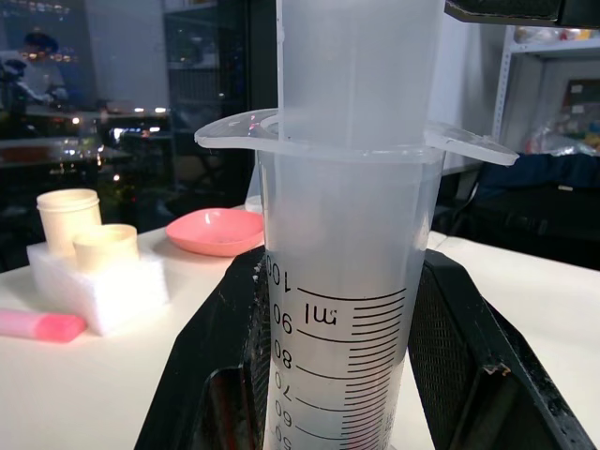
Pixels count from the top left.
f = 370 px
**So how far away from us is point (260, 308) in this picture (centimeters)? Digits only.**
8

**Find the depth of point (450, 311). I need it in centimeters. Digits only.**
7

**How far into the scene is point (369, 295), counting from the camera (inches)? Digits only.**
3

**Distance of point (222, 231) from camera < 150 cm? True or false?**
true

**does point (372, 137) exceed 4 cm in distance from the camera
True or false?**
true

